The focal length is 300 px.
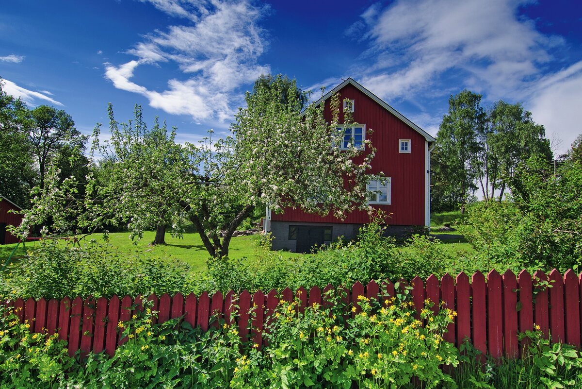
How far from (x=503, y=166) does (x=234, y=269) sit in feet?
16.0

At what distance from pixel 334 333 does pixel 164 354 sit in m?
1.89

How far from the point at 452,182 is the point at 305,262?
126ft

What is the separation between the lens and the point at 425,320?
367 cm

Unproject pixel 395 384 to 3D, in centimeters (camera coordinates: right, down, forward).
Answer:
(103, 187, 299)

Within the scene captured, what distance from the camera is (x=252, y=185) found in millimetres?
7672

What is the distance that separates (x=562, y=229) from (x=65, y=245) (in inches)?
306

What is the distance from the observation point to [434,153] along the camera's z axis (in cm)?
3962

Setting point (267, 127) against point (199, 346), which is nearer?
point (199, 346)

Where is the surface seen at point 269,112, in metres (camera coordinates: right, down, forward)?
(-0.68, -2.56, 9.52)

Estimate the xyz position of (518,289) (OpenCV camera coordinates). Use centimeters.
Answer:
(276, 115, 368)

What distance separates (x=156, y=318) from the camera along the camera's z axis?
373 cm

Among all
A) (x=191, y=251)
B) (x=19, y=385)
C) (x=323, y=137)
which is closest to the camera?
(x=19, y=385)

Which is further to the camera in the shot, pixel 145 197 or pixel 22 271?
pixel 145 197

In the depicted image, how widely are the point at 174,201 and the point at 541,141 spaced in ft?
144

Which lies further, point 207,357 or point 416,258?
point 416,258

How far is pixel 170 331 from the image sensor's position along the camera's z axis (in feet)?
11.6

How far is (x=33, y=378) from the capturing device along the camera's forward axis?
3.52 meters

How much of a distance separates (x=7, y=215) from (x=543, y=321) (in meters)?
35.0

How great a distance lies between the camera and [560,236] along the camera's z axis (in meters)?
4.05

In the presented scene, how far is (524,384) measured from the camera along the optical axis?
332 centimetres

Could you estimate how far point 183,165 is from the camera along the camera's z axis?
8234mm

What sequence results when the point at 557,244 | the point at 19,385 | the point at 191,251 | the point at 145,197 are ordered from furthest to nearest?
the point at 191,251 → the point at 145,197 → the point at 557,244 → the point at 19,385
